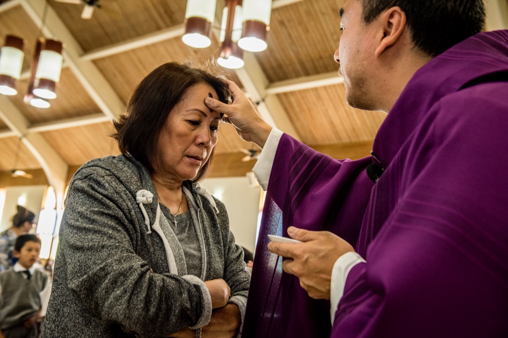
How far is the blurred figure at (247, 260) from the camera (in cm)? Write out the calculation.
Opposite edges: (247, 249), (250, 273)
Physical size ≈ 22.0 cm
Size in the image = √((250 − 247)² + (273 − 249)²) = 24 px
Focal length ≈ 460 px
Distance from the camera = focal length × physical size / size in the image = 460 × 22.0 / 24 = 421.7 cm
